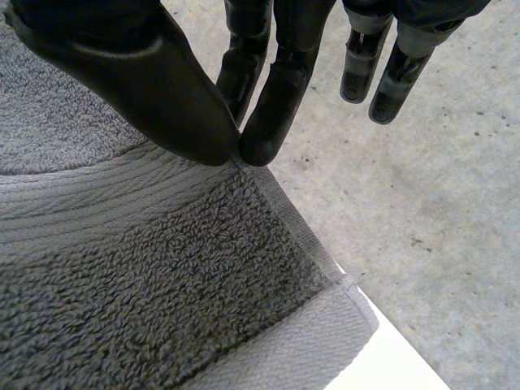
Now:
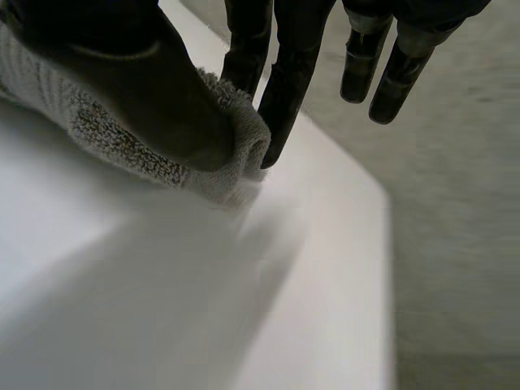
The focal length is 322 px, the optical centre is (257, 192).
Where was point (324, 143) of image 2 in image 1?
[407, 359]
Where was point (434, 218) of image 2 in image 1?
out of view
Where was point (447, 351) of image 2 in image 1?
out of view
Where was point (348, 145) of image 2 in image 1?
[433, 358]
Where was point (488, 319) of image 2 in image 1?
out of view
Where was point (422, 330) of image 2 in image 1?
out of view
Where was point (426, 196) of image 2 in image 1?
out of view
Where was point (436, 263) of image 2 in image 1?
out of view
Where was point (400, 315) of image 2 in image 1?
out of view
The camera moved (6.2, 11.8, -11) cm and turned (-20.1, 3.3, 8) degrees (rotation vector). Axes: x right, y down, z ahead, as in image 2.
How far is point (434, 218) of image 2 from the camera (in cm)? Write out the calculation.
Match in image 1: out of view, so can't triangulate
Depth ≈ 59.0 cm
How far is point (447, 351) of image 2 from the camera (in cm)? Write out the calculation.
Match in image 1: out of view, so can't triangulate
Depth ≈ 67.5 cm
